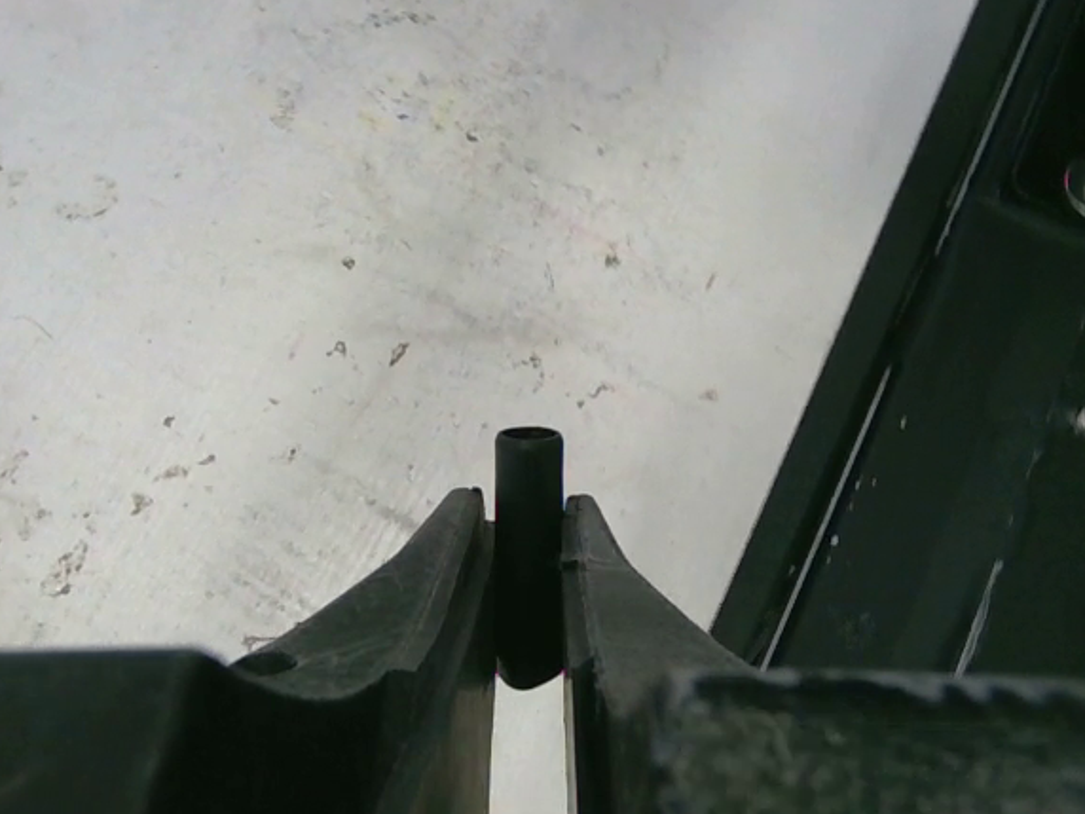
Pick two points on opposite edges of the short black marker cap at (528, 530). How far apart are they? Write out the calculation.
True size ≈ 4.2 cm
Endpoints: (528, 427), (528, 689)
Size in the image = 689 − 427 = 262 px
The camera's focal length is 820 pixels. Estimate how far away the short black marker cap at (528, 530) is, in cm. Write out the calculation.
Distance = focal length × true size / size in the image = 820 × 4.2 / 262 = 13.1 cm
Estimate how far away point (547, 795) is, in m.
0.293
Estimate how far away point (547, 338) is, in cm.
33.4
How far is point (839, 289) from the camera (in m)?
0.344
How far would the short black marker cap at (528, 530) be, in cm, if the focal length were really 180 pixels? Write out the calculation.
Distance = focal length × true size / size in the image = 180 × 4.2 / 262 = 2.9 cm
